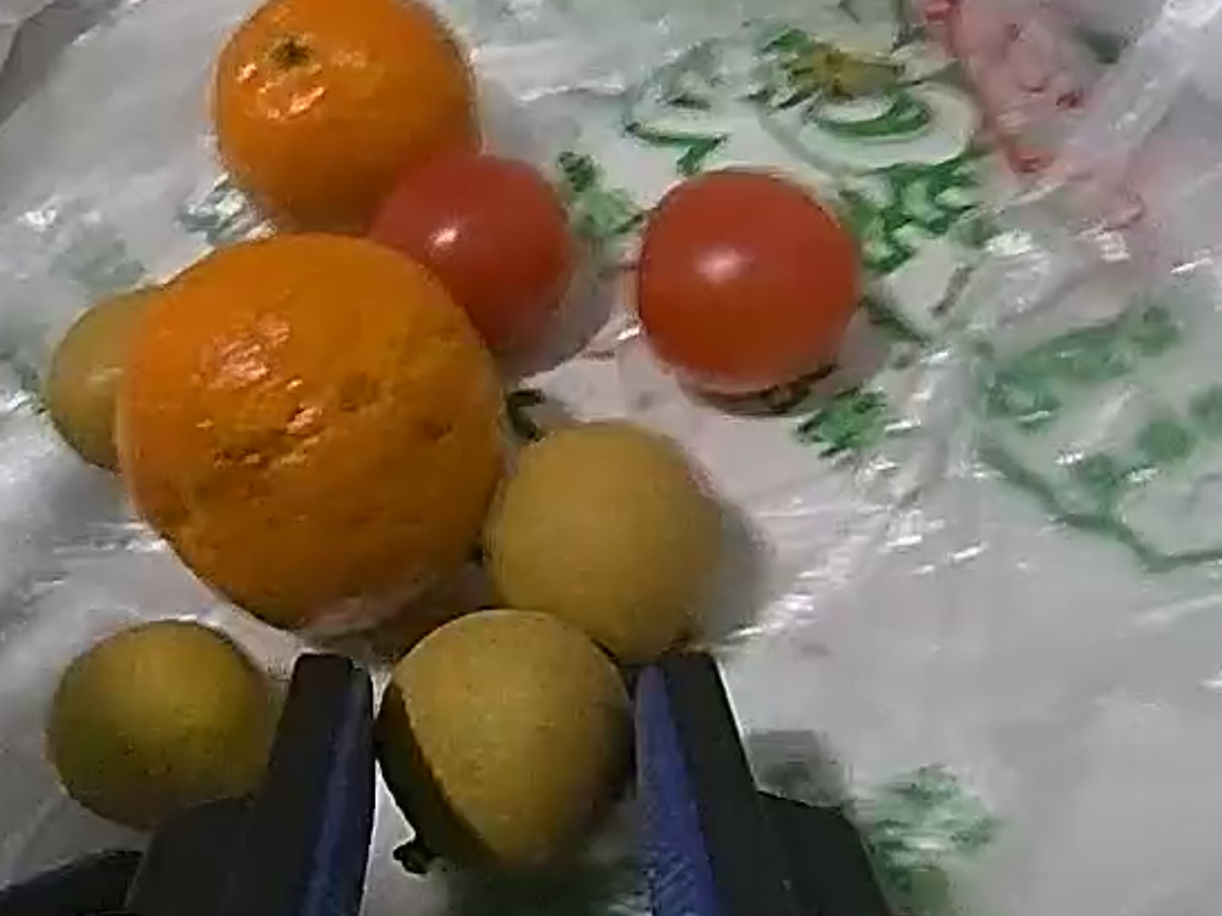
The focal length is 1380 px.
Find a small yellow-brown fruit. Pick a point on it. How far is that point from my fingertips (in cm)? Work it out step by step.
Where the fingertips would meet: at (507, 710), depth ≈ 12.9 cm
Small yellow-brown fruit: at (503, 738), depth ≈ 11.6 cm
Forward = object depth - fingertip depth = 11.6 - 12.9 = -1.3 cm
Right of the fingertips ≈ 0.0 cm
Down from the fingertips ≈ -0.1 cm
Straight-line distance = √(forward² + right² + down²) = √((-1.3)² + 0.0² + (-0.1)²) = 1.3 cm
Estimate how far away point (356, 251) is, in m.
0.149
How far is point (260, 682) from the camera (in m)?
0.145
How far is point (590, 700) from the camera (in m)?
0.120
